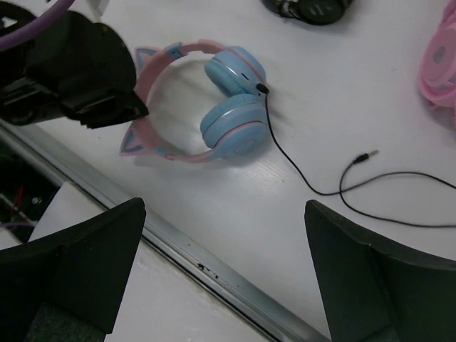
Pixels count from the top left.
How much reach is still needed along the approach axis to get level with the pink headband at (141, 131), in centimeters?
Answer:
21.0 cm
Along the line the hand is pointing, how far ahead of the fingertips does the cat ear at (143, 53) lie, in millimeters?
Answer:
317 mm
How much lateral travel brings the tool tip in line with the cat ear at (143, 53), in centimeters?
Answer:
13.2 cm left
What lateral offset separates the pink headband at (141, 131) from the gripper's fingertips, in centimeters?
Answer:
12.6 cm left
